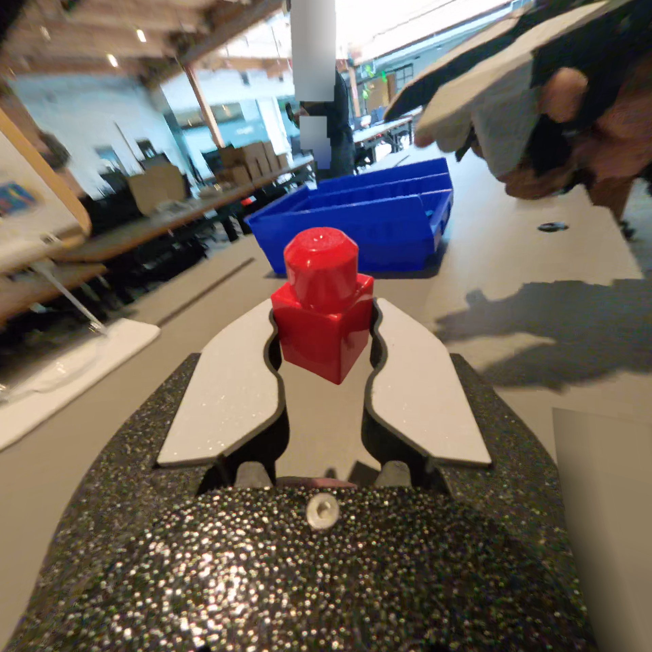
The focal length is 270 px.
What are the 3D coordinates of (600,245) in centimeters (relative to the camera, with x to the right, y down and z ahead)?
(32.7, -9.6, 32.5)

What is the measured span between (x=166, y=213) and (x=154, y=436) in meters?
2.232

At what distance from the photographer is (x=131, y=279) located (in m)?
1.948

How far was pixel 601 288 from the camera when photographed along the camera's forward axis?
0.880 feet

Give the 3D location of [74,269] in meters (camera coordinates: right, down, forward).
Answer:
(-1.338, -0.299, 1.457)

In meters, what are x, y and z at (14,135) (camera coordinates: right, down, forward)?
(-0.434, -0.265, 0.381)

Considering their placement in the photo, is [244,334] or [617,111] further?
[617,111]

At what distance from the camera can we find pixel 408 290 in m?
0.351

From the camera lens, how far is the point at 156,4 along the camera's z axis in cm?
473.6

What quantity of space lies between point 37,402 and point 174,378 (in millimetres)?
431

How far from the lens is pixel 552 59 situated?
12.7 centimetres

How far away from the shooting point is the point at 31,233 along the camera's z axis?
384 millimetres

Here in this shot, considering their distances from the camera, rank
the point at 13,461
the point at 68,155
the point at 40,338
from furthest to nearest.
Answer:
1. the point at 68,155
2. the point at 40,338
3. the point at 13,461

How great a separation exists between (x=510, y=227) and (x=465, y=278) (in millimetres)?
164

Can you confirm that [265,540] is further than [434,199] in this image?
No

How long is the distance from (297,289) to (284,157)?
3.191 meters

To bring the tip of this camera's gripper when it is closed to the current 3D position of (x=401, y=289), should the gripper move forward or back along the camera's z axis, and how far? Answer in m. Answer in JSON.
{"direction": "forward", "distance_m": 0.214}

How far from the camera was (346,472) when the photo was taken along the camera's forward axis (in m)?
0.189

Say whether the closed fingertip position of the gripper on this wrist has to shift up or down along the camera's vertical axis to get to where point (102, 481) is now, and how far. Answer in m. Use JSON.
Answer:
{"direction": "down", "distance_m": 0.042}

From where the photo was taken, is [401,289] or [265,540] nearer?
[265,540]

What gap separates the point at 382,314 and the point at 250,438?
7.2cm

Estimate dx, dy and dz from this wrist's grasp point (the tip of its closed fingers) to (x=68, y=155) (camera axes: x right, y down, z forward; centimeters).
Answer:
(-236.5, -156.0, 236.8)

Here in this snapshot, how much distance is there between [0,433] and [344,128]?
6.777 feet

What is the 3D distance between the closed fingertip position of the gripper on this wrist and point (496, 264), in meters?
0.305

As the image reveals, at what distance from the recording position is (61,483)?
0.802ft

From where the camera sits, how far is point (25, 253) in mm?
371

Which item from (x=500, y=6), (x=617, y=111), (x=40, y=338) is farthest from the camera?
(x=500, y=6)
